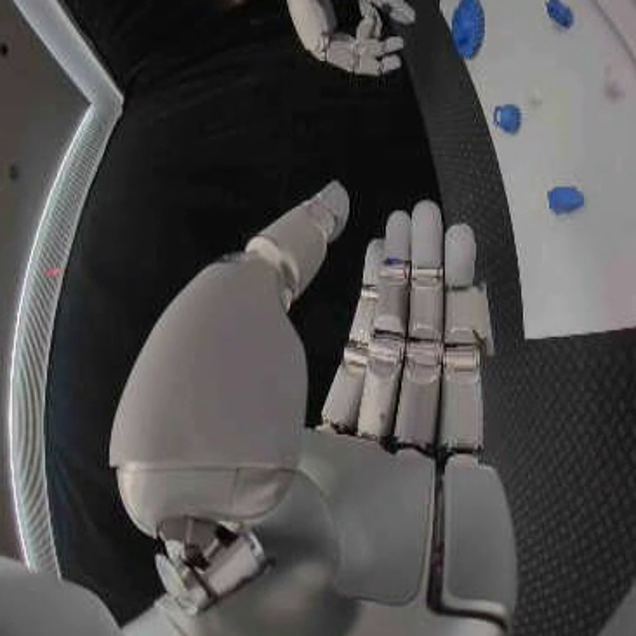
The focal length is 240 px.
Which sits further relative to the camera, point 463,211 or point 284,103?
point 284,103

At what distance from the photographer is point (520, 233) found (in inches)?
6.73

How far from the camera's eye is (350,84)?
790mm

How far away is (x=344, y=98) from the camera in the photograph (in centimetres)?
78.0

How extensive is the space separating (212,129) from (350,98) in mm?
608

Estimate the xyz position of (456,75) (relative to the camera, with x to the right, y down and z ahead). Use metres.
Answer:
(0.205, -0.275, 0.236)

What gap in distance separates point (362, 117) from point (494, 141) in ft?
2.37

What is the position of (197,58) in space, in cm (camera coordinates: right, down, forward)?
(-72.8, -124.8, 96.4)

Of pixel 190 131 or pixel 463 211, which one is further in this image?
pixel 190 131

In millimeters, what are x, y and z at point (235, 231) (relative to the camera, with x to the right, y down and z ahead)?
(-278, -231, 748)

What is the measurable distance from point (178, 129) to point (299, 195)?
78.5 cm

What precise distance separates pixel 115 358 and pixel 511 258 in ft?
3.69

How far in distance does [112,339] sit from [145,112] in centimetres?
115.7

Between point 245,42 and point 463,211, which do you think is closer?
point 463,211

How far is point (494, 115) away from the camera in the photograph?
17.4cm

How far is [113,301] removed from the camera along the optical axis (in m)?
0.78

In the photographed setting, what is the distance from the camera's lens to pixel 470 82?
20.6 cm

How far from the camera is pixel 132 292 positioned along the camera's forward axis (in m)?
0.77

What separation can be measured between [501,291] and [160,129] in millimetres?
1488

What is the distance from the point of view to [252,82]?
34.33 inches

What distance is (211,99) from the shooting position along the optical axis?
0.90m
